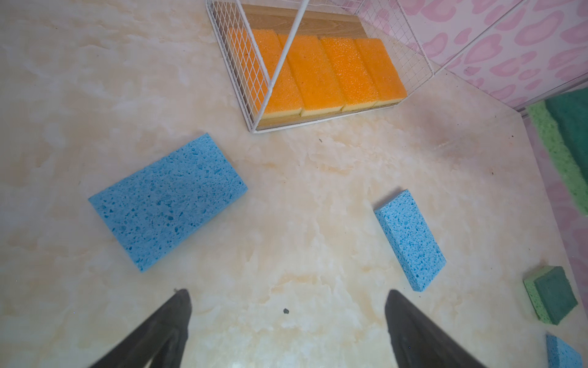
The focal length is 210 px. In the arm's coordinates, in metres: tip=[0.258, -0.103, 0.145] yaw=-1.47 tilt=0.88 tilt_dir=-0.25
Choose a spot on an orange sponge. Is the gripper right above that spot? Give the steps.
Orange sponge: at (382, 72)
Going straight down, the gripper lands at: (234, 281)
Gap right in the picture ≈ 0.224 m
Gap up in the picture ≈ 0.306 m
Picture right, in the arm's axes = (cos(yaw), sin(yaw)) = (cos(-1.47), sin(-1.47)) = (0.101, -0.995)
Picture up, in the arm's axes = (-sin(yaw), cos(yaw)) = (0.995, 0.101)
Move = gap right × picture right + gap up × picture up = 0.224 × (0.101, -0.995) + 0.306 × (0.995, 0.101) = (0.327, -0.192) m
Goal = tip + move = (0.258, -0.103) + (0.327, -0.192) = (0.585, -0.295) m
Length of the move = √(0.327² + (-0.192)²) = 0.379 m
Lined up (within 0.02 m)? 0.379 ≥ 0.02, so no
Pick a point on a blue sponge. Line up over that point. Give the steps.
Blue sponge: at (162, 202)
Going straight down, the gripper lands at: (234, 281)
Gap right in the picture ≈ -0.076 m
Gap up in the picture ≈ 0.068 m
Picture right, in the arm's axes = (cos(yaw), sin(yaw)) = (cos(-1.47), sin(-1.47)) = (0.101, -0.995)
Picture up, in the arm's axes = (-sin(yaw), cos(yaw)) = (0.995, 0.101)
Move = gap right × picture right + gap up × picture up = -0.076 × (0.101, -0.995) + 0.068 × (0.995, 0.101) = (0.060, 0.082) m
Goal = tip + move = (0.258, -0.103) + (0.060, 0.082) = (0.318, -0.021) m
Length of the move = √(0.060² + 0.082²) = 0.102 m
Already lined up (within 0.02 m)? 0.102 ≥ 0.02, so no
